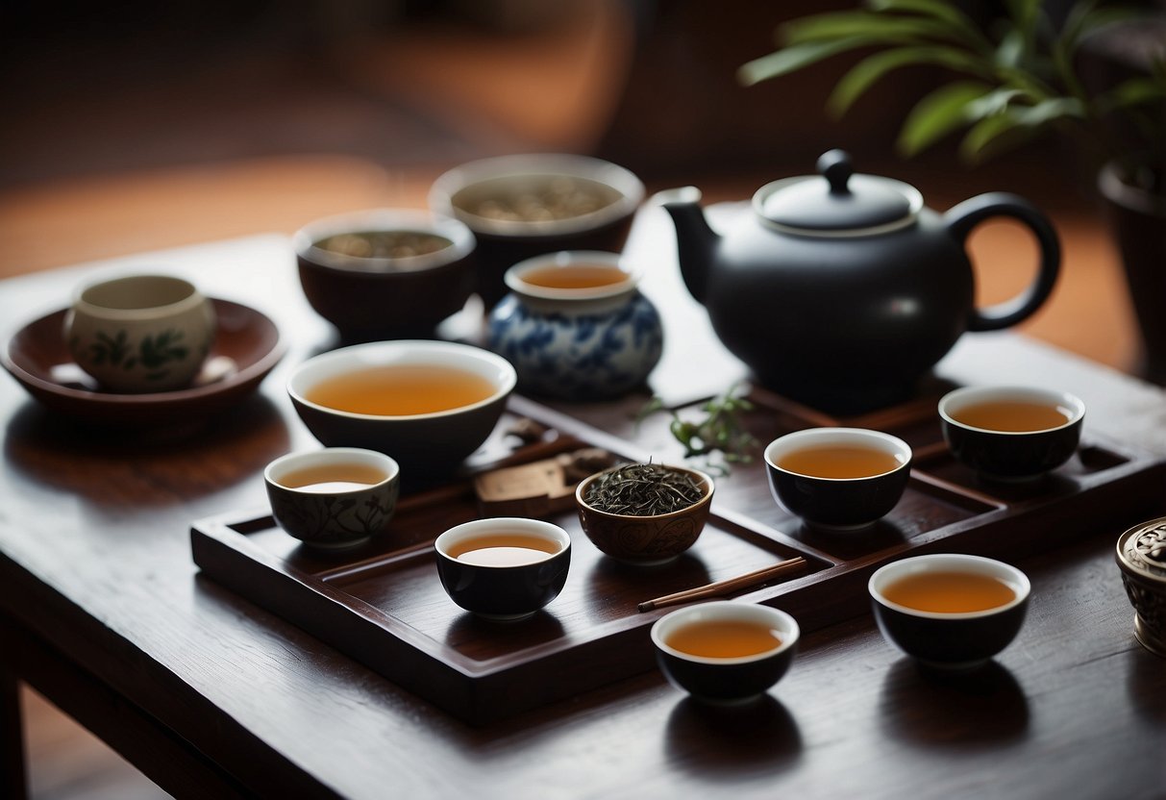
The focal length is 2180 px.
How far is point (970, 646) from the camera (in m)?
0.834
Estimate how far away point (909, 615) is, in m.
0.831
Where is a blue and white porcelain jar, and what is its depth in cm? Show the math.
Pixel: (575, 325)
Edge pixels: (500, 302), (658, 351)
Span in the image = √((658 − 500)² + (351 − 302)²) = 165 px
Actual span ≈ 8.3 cm
Depth = focal length × actual span / span in the image = 2180 × 8.3 / 165 = 109.7 cm
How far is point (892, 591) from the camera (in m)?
0.859
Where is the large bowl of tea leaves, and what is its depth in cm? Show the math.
Pixel: (536, 209)
Edge pixels: (429, 207), (641, 197)
Span in the image = √((641 − 429)² + (207 − 197)²) = 212 px
Actual span ≈ 12.3 cm
Depth = focal length × actual span / span in the image = 2180 × 12.3 / 212 = 126.5 cm
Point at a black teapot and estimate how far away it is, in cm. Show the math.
Pixel: (847, 280)
Edge pixels: (685, 280), (1053, 284)
Span in the image = √((1053 − 685)² + (284 − 280)²) = 368 px
Actual span ≈ 17.6 cm
Depth = focal length × actual span / span in the image = 2180 × 17.6 / 368 = 104.3 cm
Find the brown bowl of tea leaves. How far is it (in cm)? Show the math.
Pixel: (384, 272)
Edge pixels: (299, 272), (471, 272)
Span in the image = 471 − 299 = 172 px
Actual span ≈ 9.1 cm
Depth = focal length × actual span / span in the image = 2180 × 9.1 / 172 = 115.3 cm
